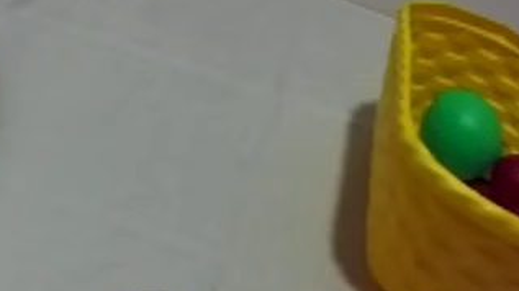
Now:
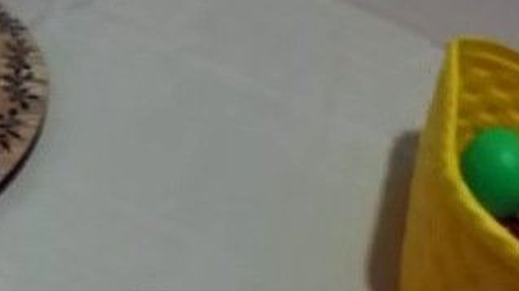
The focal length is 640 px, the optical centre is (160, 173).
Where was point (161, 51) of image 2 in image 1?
[105, 42]
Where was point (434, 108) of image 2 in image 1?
[388, 75]
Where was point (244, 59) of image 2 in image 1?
[191, 43]
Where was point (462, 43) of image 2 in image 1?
[413, 7]
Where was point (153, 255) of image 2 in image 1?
[107, 247]
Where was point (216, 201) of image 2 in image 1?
[170, 187]
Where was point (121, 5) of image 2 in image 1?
[63, 0]
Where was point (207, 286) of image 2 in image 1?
[166, 274]
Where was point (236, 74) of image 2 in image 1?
[184, 59]
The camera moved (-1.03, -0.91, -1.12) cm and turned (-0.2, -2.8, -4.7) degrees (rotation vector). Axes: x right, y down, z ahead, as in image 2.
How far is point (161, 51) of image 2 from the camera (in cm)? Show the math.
Same point in image 1: (105, 42)
Lens distortion: small
With the camera's turn undone = (105, 42) rotated by (0.2, 2.8, 4.7) degrees = (147, 37)
Shift in x = 147 − 161 = -14 px
Pixels from centre = 147 − 160 = -13 px
Depth = (focal length × move right − pixels from centre × move ahead) ÷ shift = (640 × (-1.03) − (-13) × (-1.12)) ÷ (-14) = (-659.2 − 14.56) ÷ (-14) = -673.76 ÷ (-14) = 48.1 cm
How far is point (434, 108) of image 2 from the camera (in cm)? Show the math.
Same point in image 1: (388, 75)
Lens distortion: too large to triangulate
Depth ≈ 36.1 cm
